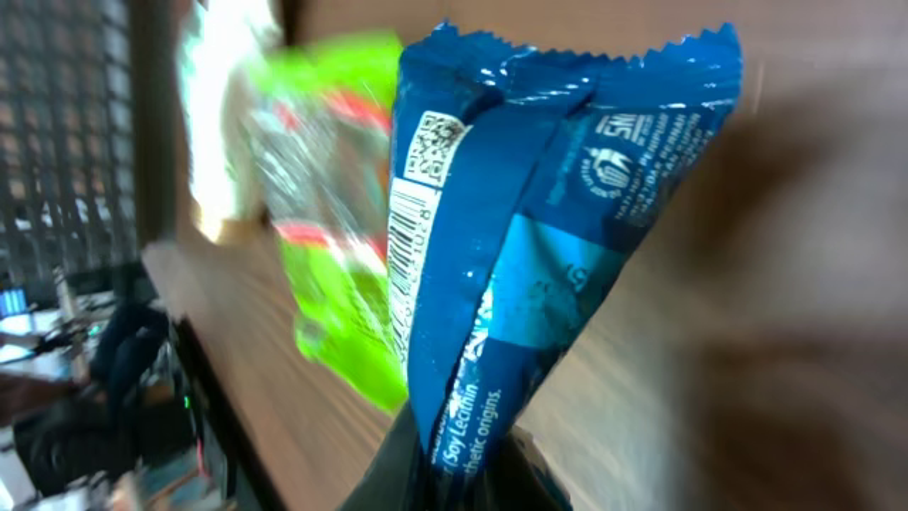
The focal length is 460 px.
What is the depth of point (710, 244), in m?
0.136
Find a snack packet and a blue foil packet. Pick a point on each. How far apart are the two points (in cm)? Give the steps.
Snack packet: at (319, 118), depth ≈ 20.6 cm
Blue foil packet: at (549, 141), depth ≈ 5.9 cm
Difference across the image ≈ 8.5 cm
Depth difference = 20.6 − 5.9 = 14.7 cm
Straight-line distance = √(difference across the image² + depth difference²) = √(8.5² + 14.7²) = 17.0 cm
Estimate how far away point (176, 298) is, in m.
0.638
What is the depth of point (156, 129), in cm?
53.1
